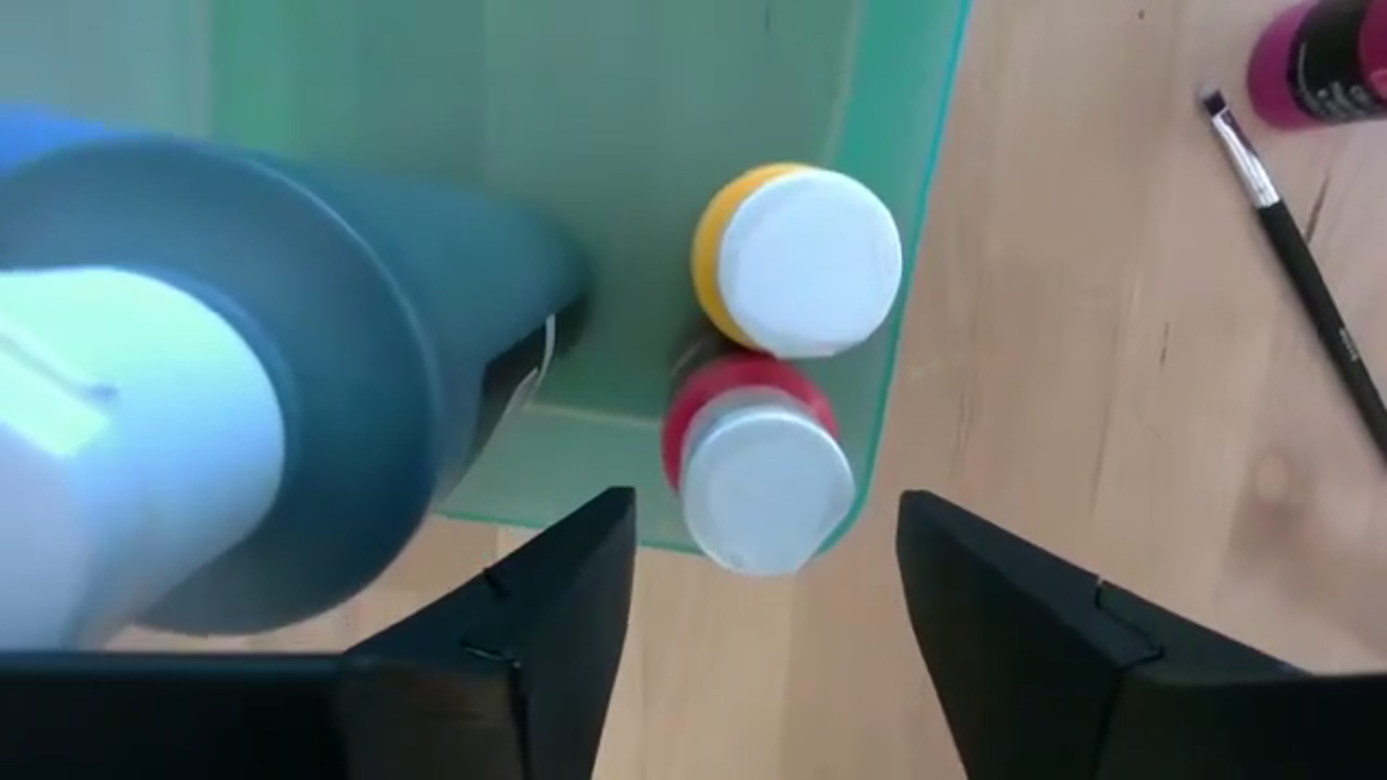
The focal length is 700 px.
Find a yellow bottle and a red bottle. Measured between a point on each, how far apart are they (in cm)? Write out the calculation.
Yellow bottle: at (800, 258), depth ~ 10.1 cm
Red bottle: at (750, 453), depth ~ 10.5 cm
Gap in the image plane ~ 2.9 cm
Depth gap = 10.5 - 10.1 = 0.4 cm
Distance = sqrt(gap in the image plane**2 + depth gap**2) = sqrt(2.9**2 + 0.4**2) = 2.9 cm
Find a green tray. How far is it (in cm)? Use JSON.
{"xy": [911, 131], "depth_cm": 19.3}
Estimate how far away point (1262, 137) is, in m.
0.198
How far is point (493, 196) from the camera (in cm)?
19.1
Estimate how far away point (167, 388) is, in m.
0.050
